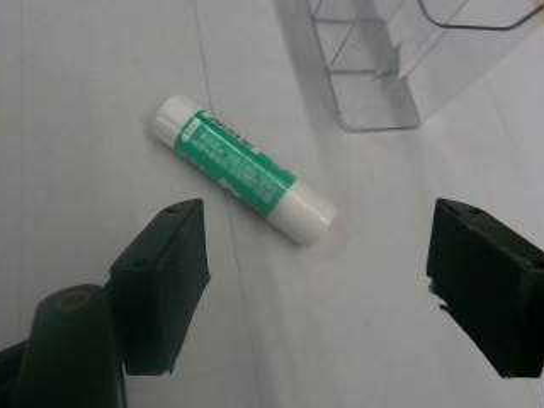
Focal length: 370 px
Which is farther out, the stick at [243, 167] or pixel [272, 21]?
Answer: pixel [272, 21]
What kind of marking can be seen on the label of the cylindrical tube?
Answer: The label bears small lines of pale printed text.
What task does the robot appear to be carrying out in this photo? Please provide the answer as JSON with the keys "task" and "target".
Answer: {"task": "approaching an object, apparently to pick it up", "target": "white and green tube"}
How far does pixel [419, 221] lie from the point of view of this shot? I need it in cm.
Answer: 21.3
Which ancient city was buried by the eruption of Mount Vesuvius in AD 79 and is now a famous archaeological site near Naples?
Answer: The city was Pompeii.
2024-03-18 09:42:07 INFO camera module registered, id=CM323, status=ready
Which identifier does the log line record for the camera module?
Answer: The log line records the camera module identifier as CM323.
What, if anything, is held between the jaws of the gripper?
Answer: Nothing is held between the jaws of the gripper, which are open.
